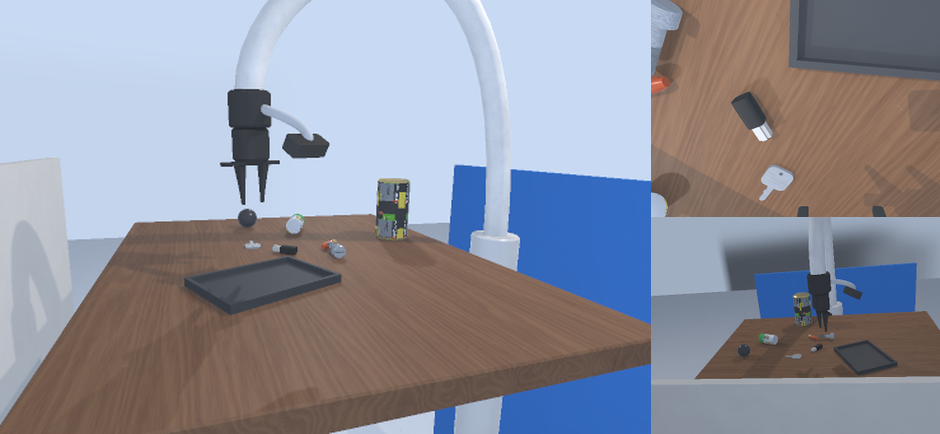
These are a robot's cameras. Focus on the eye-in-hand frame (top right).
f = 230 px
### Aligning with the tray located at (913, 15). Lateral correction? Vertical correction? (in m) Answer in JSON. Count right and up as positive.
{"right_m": 0.052, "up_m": 0.078}

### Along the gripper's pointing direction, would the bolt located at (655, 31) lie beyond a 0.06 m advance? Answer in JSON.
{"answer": true}

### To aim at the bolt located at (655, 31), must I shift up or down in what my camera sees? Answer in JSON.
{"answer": "up"}

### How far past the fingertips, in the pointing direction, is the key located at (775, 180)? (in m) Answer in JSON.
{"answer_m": 0.091}

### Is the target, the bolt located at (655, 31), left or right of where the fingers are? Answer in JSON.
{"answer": "left"}

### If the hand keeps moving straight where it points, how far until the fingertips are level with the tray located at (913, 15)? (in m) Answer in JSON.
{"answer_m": 0.092}

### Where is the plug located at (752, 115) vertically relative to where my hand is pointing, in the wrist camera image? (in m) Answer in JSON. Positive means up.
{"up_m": 0.005}

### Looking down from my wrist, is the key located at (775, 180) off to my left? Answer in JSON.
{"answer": true}

